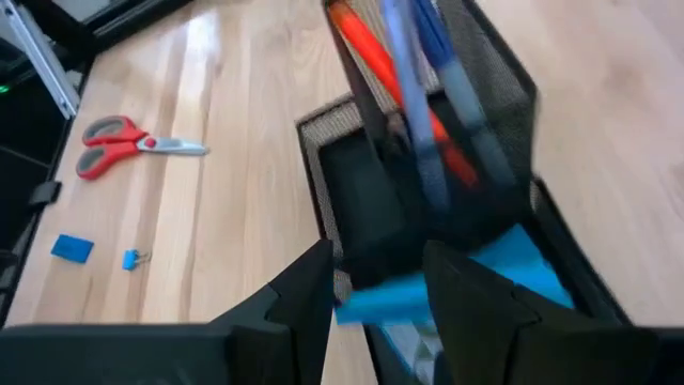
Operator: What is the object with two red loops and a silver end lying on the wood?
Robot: It is a pair of scissors.
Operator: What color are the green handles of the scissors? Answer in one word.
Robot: Red
Operator: Determine the axial distance between the fingertips and the orange marker located at (368, 48). Use centimeters.
Robot: around 7.1 centimeters
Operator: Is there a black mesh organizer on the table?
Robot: Yes, there is a black mesh organizer on the table.
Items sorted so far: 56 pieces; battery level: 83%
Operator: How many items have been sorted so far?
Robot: 56 pieces
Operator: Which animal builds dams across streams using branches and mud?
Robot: The beaver
